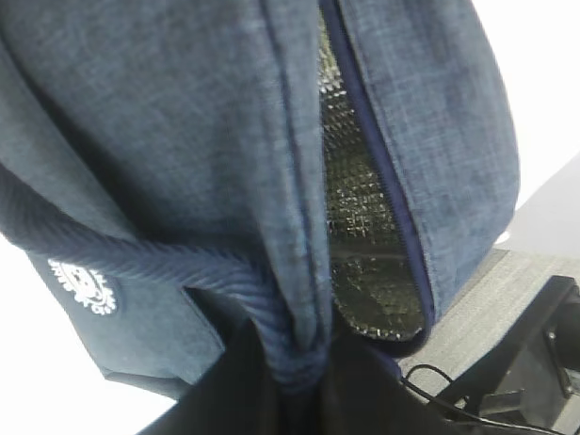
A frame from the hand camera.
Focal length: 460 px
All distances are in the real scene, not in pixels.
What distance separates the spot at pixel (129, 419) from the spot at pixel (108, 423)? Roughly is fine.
Estimated: 1 cm.
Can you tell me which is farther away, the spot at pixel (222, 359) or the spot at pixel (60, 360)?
The farther one is the spot at pixel (60, 360).
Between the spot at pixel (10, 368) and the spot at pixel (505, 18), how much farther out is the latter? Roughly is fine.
Close to 23 cm.
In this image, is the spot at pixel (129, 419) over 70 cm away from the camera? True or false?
false
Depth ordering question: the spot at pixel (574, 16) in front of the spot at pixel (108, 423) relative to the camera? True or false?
false
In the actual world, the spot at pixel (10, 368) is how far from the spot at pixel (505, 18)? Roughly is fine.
Close to 51 cm.
